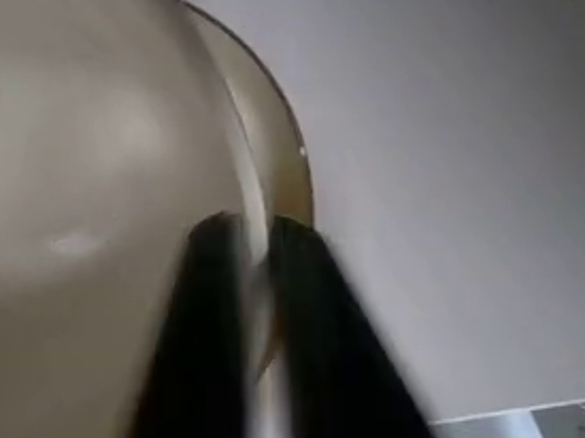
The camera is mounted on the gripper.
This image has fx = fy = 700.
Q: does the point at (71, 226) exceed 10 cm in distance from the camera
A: Yes
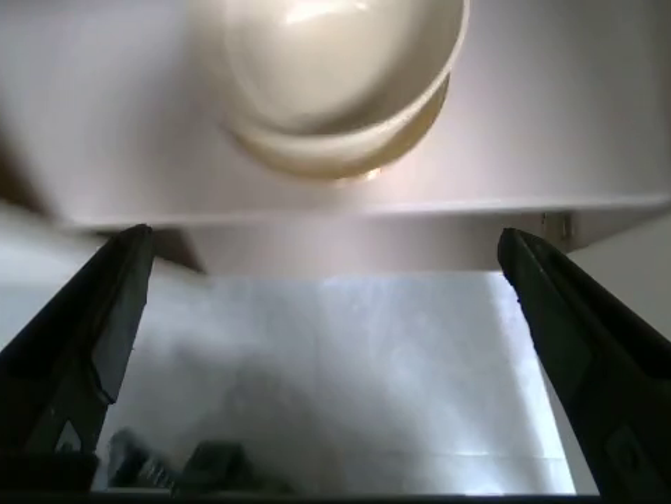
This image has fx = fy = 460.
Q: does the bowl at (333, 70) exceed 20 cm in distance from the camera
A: Yes
